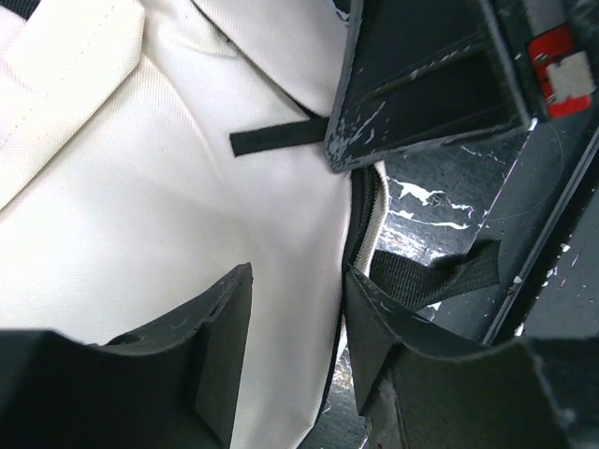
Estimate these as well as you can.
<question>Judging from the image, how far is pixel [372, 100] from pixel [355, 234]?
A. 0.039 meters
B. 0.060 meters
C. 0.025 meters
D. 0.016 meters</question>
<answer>B</answer>
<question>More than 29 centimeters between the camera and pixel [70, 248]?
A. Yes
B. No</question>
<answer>B</answer>
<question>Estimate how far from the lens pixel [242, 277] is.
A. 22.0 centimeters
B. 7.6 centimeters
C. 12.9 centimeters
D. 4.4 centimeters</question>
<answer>C</answer>
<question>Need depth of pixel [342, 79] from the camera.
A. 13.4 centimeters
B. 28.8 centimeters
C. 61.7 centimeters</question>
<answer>A</answer>
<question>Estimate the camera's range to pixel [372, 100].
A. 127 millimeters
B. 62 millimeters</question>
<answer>A</answer>
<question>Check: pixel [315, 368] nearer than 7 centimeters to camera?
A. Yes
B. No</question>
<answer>B</answer>
